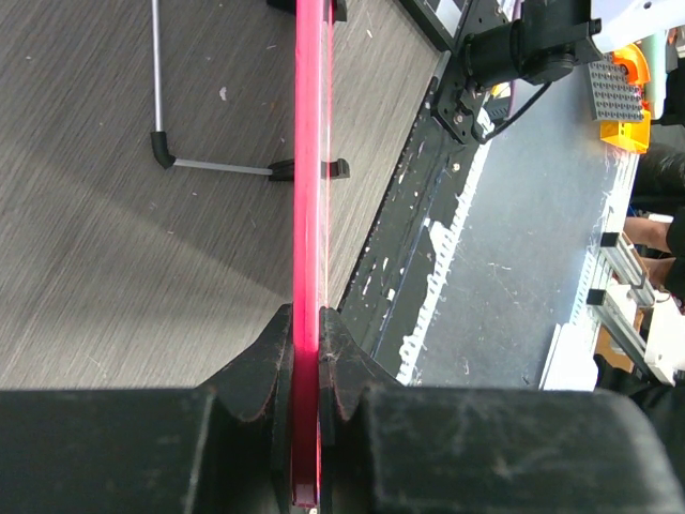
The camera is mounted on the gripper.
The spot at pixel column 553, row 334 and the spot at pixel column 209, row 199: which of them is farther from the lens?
spot at pixel column 553, row 334

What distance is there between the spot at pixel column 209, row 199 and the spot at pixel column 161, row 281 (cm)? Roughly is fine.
7

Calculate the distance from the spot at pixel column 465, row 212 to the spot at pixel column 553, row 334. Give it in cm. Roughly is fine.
30

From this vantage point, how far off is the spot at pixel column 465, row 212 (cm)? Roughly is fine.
57

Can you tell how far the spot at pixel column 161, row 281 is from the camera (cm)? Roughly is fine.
32

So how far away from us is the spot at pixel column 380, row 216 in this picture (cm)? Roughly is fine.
47

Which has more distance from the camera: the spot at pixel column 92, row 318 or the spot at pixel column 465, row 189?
spot at pixel column 465, row 189

